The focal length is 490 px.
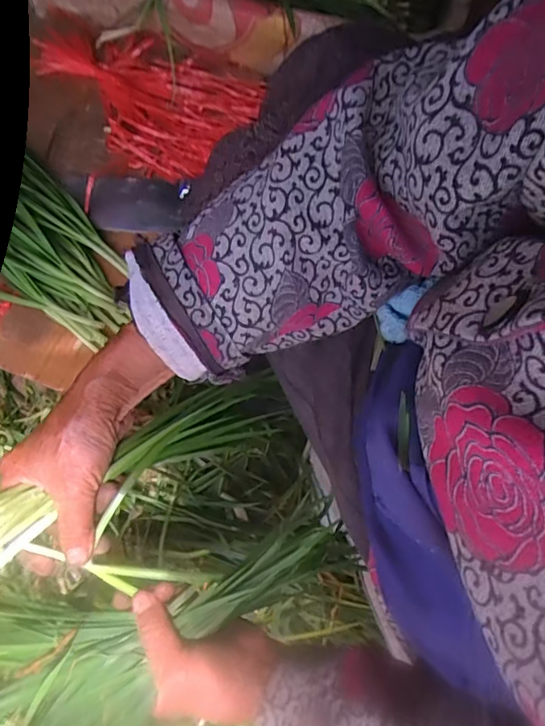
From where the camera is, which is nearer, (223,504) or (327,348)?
(327,348)

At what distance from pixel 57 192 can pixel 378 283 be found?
489 millimetres

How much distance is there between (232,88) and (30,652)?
0.686 metres

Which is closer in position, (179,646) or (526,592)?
(526,592)

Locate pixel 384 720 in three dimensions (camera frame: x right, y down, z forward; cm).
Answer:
(7.2, 23.0, 31.5)

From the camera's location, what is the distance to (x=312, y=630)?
61.0 cm

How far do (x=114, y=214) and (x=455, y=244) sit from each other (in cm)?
48.1

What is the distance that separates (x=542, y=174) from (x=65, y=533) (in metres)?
0.353

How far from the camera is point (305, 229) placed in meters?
0.309

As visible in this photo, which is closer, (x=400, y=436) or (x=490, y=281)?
(x=490, y=281)

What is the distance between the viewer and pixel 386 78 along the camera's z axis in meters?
0.309

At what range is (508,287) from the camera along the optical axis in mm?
224

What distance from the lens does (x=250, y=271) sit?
32.0cm

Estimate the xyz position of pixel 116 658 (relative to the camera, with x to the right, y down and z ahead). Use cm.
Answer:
(-11.2, 21.3, 35.2)

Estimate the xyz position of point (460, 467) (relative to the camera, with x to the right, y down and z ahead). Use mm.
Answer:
(86, 48, 226)

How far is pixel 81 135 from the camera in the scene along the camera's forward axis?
67.1cm

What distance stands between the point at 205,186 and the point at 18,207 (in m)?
0.301

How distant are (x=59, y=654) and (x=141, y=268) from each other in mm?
286

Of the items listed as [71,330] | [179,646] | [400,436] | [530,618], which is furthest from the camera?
[71,330]

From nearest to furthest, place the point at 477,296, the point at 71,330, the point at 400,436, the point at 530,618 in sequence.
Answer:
the point at 530,618 < the point at 477,296 < the point at 400,436 < the point at 71,330

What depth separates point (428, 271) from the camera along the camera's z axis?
29.4 centimetres

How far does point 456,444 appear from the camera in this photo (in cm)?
22.6

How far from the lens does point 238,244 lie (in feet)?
1.048
